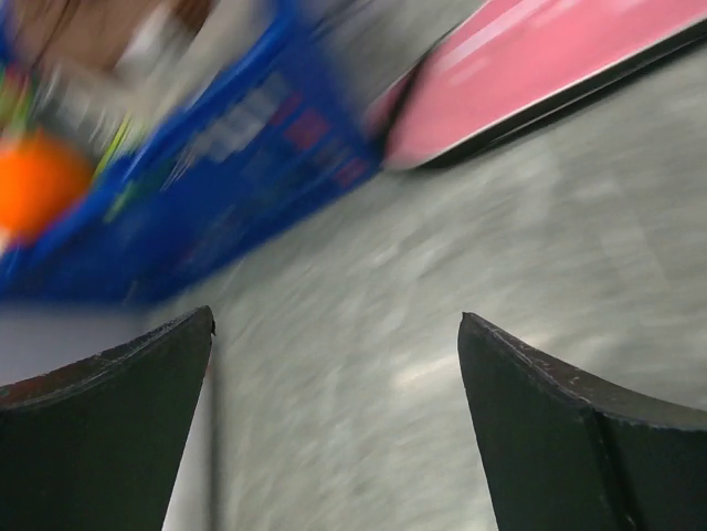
How far into the scene is the spot at column 327, row 507, counting from the camera?
a) 0.21 m
b) 1.18 m
c) 0.37 m
d) 0.66 m
=> c
Compute the depth of the spot at column 382, row 495 in camera coordinates.
a) 0.50 m
b) 0.35 m
=> b
What's the camera depth reading for the spot at column 678, row 248?
a) 0.29 m
b) 0.46 m
c) 0.19 m
=> a
please estimate depth for the spot at column 356, row 464
a) 0.87 m
b) 0.24 m
c) 0.37 m
d) 0.57 m
=> c
How far off is the spot at column 383, row 262 from whoever took this picture?
a) 0.40 m
b) 0.82 m
c) 3.48 m
d) 1.69 m
=> a
Tell me the distance from the camera to the spot at column 417, row 381.
a) 0.36 m
b) 0.23 m
=> a
